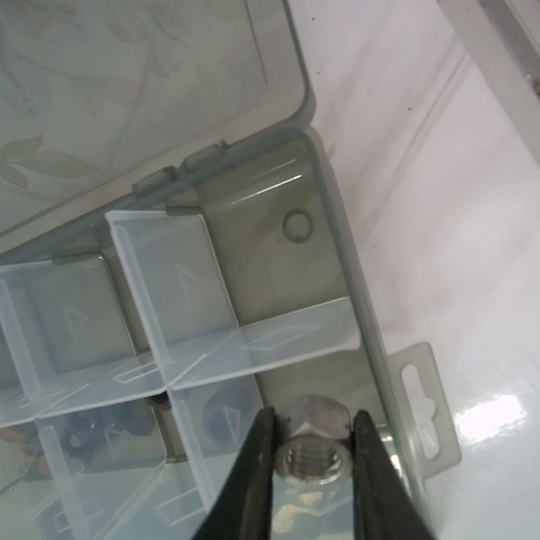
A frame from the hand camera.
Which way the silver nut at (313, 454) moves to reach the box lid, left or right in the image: left.
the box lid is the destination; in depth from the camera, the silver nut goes farther
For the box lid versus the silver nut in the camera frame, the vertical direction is up.
